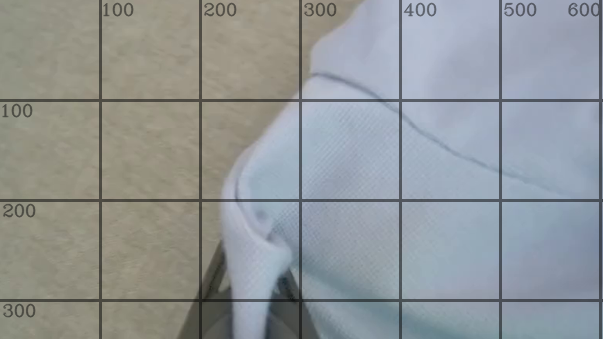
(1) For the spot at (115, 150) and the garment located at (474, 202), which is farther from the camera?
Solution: The farther one is the spot at (115, 150).
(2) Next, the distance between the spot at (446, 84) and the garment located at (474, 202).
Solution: They're about 3.2 centimeters apart.
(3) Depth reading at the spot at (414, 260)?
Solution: It's roughly 10.4 centimeters from the lens.
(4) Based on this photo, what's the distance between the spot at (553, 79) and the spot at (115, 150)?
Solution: Best guess: 14.0 centimeters.
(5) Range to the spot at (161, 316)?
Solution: 12.2 centimeters.
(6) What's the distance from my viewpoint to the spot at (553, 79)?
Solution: 11.8 centimeters from the camera.
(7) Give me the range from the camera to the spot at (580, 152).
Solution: 11.3 centimeters, roughly.
